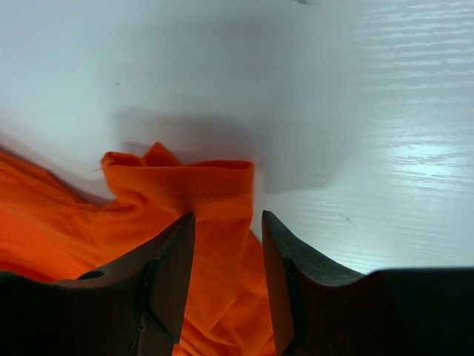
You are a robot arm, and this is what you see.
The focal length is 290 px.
To bring the tool in line with the orange cloth at (56, 236), nudge it left.
The orange cloth at (56, 236) sits 173 millimeters from the camera.
